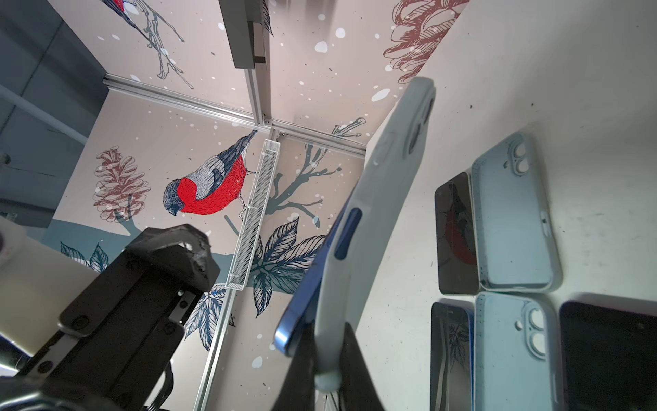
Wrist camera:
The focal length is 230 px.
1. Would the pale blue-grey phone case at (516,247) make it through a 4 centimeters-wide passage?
nope
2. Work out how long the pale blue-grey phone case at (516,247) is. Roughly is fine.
15 centimeters
